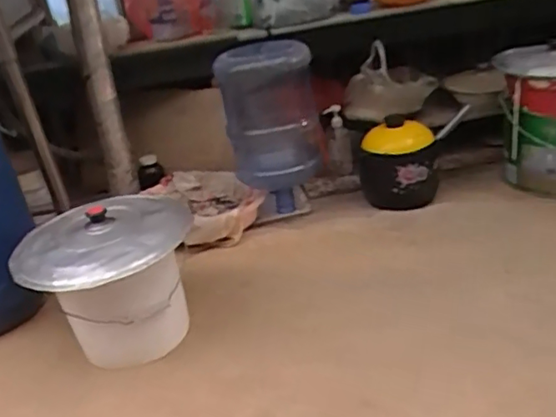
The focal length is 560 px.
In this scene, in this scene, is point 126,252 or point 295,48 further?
point 295,48

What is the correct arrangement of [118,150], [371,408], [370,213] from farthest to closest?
[118,150] → [370,213] → [371,408]

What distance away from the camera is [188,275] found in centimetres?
143.0

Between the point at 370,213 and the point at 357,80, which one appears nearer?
the point at 370,213

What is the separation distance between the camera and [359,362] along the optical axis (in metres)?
1.01

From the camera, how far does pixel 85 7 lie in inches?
61.64

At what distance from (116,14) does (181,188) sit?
57.3 cm

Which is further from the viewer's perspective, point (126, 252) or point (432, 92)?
point (432, 92)

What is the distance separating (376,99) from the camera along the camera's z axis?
1.85m

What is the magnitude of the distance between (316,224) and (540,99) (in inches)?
26.28

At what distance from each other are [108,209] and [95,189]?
79.3 cm

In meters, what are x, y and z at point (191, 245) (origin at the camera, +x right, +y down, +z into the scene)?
(-0.242, 0.104, 1.569)

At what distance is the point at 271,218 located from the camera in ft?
5.59

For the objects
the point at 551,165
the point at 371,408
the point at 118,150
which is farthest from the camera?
the point at 118,150

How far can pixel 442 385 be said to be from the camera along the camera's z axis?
968 millimetres

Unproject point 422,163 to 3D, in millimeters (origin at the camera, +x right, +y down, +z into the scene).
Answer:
(398, -126, 1552)

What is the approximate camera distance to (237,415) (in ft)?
3.31

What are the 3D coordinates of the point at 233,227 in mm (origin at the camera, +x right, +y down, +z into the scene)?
(-123, 52, 1544)

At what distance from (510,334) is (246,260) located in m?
0.64

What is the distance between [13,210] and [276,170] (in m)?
0.68

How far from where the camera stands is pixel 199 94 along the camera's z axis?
1925 mm

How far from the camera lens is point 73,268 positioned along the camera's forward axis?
1.02 meters

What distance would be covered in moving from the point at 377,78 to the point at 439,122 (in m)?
0.25
